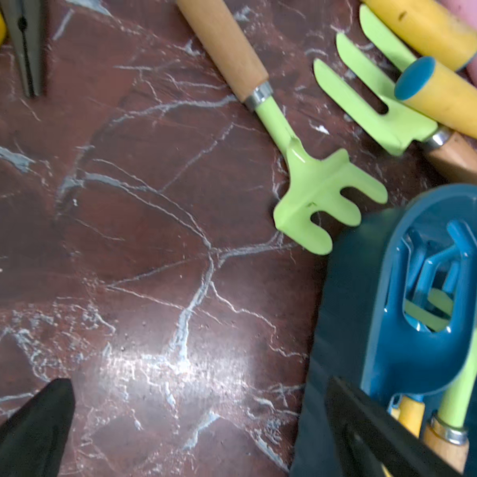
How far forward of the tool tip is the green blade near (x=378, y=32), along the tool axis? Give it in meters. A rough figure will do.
0.18 m
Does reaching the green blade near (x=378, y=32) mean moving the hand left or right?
Right
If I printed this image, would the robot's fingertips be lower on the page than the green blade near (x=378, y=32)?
Yes
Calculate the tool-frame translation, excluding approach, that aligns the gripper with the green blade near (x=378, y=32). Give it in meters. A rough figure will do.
0.13 m to the right; 0.13 m up
